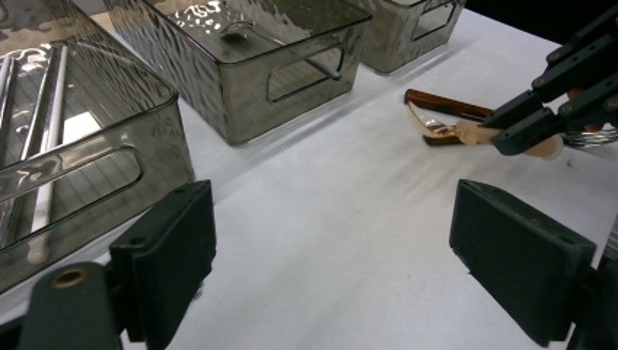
How far back from the lens is the surface at (x=340, y=320) in mm?
180 millimetres

How far back from the lens is the spoon at (x=467, y=131) in mm?
236 millimetres

How far back from the lens is the surface at (x=538, y=301) in mm?
68 millimetres

How far back from the lens is the surface at (x=303, y=32) in mm?
349 millimetres

How far back from the lens is the surface at (x=416, y=121) in mm?
307 millimetres

How far back from the lens is the surface at (x=537, y=263) in mm?
67 millimetres

How long would a straight line from the surface at (x=398, y=92) to the spoon at (x=467, y=131) be in mm?
118 millimetres

depth from camera for the surface at (x=612, y=101)
Use mm.
185 millimetres

